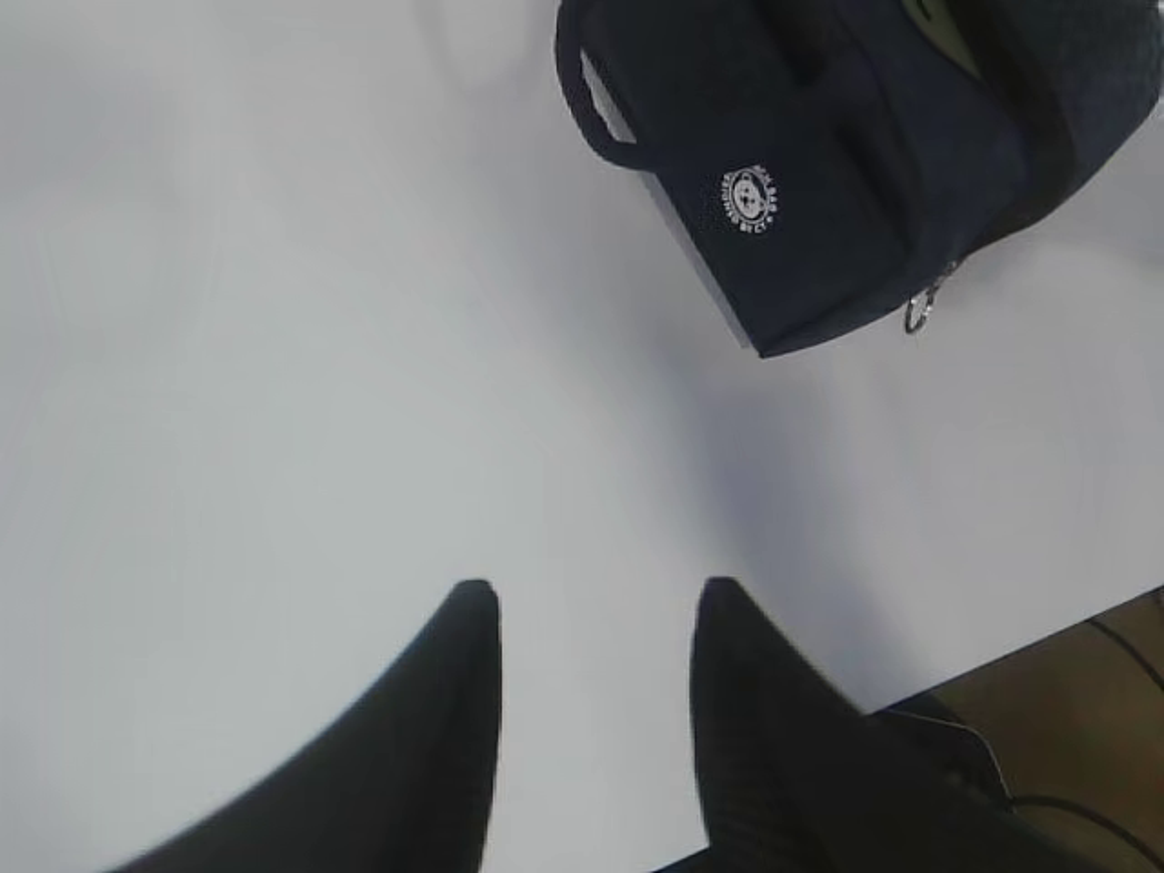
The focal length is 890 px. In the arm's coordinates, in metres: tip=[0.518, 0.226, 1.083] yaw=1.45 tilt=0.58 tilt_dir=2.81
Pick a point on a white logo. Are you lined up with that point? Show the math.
White logo: pixel (746, 190)
Spot straight below the gripper: (497, 609)
Offset right in the image ≈ 0.106 m
Offset up in the image ≈ 0.194 m
Image right, in the arm's axes = (cos(yaw), sin(yaw)) = (cos(1.45), sin(1.45)) = (0.121, 0.993)
Image up, in the arm's axes = (-sin(yaw), cos(yaw)) = (-0.993, 0.121)
Move = offset right × image right + offset up × image up = 0.106 × (0.121, 0.993) + 0.194 × (-0.993, 0.121) = (-0.180, 0.129) m
Target = tip + move = (0.518, 0.226) + (-0.180, 0.129) = (0.338, 0.355) m
Distance to move = √((-0.180)² + 0.129²) = 0.221 m
Lined up (within 0.02 m)? 0.221 ≥ 0.02, so no
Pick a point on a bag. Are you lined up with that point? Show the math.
Bag: pixel (839, 146)
Spot straight below the gripper: (497, 609)
Offset right in the image ≈ 0.124 m
Offset up in the image ≈ 0.184 m
Image right, in the arm's axes = (cos(yaw), sin(yaw)) = (cos(1.45), sin(1.45)) = (0.121, 0.993)
Image up, in the arm's axes = (-sin(yaw), cos(yaw)) = (-0.993, 0.121)
Move = offset right × image right + offset up × image up = 0.124 × (0.121, 0.993) + 0.184 × (-0.993, 0.121) = (-0.168, 0.145) m
Target = tip + move = (0.518, 0.226) + (-0.168, 0.145) = (0.350, 0.371) m
Distance to move = √((-0.168)² + 0.145²) = 0.222 m
Lined up (within 0.02 m)? 0.222 ≥ 0.02, so no
